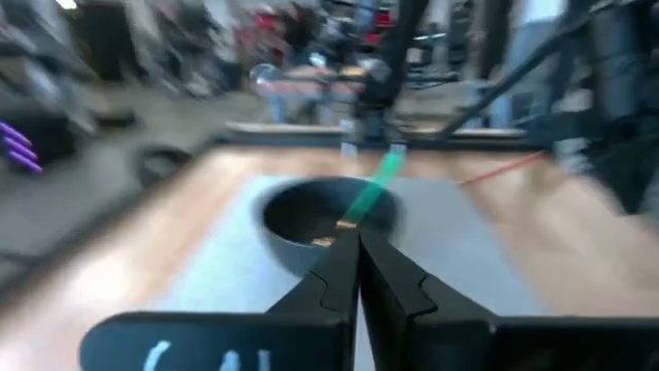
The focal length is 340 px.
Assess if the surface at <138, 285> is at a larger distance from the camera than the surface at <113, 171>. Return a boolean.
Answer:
false
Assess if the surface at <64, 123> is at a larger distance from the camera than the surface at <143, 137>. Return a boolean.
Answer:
false
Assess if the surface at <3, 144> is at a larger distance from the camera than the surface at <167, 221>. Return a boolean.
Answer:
true
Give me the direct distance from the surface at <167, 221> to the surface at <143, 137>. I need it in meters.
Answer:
approx. 3.64 meters
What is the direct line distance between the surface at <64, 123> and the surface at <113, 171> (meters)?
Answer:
approx. 0.72 meters
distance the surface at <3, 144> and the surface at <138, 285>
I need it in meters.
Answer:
approx. 3.47 meters
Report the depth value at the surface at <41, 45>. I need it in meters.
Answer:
approx. 3.41 meters
